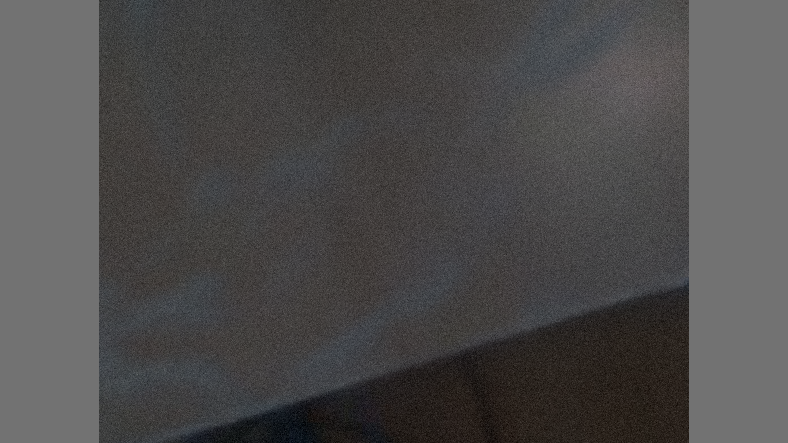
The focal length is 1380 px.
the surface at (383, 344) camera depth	0.430 m
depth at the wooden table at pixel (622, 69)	0.428 m
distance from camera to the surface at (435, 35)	0.429 m
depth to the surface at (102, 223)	0.426 m
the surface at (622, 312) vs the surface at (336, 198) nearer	The surface at (336, 198)
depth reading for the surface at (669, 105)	0.428 m
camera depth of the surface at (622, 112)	0.428 m
